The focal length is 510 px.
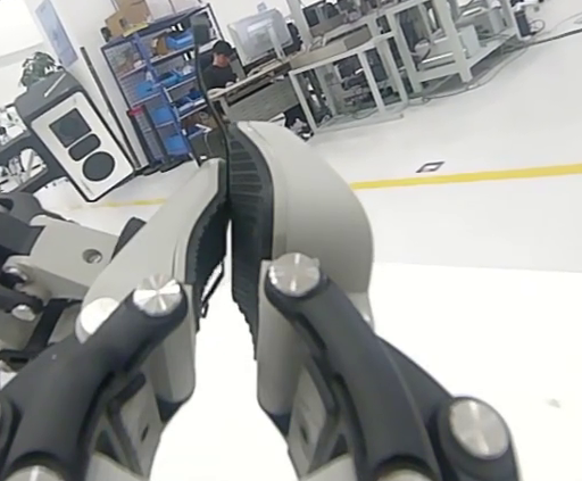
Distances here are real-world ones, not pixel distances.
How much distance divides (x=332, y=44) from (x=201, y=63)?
1217 millimetres

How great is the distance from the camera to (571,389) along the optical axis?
0.457 m

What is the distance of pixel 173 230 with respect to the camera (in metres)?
0.100

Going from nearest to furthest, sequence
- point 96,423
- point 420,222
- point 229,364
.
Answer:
point 96,423 → point 229,364 → point 420,222

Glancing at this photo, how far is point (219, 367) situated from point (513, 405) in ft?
1.080

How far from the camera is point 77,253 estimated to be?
0.164m

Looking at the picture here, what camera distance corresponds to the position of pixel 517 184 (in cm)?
237.7

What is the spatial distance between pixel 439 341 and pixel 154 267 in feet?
1.649

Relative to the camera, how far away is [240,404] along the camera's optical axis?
0.585m

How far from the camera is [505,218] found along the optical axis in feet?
7.147

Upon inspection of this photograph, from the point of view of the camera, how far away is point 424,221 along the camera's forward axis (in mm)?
2424

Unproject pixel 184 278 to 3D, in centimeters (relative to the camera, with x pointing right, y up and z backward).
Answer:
(-1.9, -0.6, -9.0)

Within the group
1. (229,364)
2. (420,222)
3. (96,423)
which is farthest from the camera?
(420,222)

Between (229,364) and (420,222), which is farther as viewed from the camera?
(420,222)

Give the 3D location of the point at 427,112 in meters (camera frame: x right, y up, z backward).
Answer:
(0.986, 0.983, -3.783)

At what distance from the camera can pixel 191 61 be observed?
4.521 metres

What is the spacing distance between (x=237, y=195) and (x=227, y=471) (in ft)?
1.503

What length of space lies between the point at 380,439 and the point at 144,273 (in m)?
0.045

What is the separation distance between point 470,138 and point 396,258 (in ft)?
3.973

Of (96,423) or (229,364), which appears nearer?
(96,423)

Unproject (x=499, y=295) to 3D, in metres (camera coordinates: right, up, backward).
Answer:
(0.213, -0.049, -0.583)

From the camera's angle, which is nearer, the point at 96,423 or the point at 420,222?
the point at 96,423

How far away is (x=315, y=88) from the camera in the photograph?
4604mm
